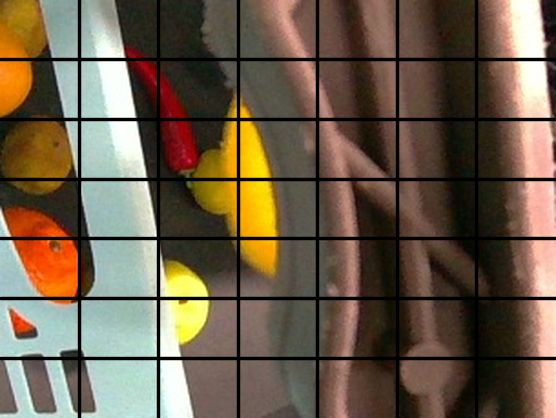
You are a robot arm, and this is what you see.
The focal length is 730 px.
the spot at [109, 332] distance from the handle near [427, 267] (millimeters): 193
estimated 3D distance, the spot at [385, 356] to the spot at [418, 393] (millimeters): 4
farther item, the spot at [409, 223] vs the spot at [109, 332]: spot at [109, 332]
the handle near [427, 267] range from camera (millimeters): 65
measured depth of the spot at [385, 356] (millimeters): 66
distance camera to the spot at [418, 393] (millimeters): 64
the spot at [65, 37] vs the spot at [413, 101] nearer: spot at [413, 101]
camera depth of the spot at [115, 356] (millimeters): 240
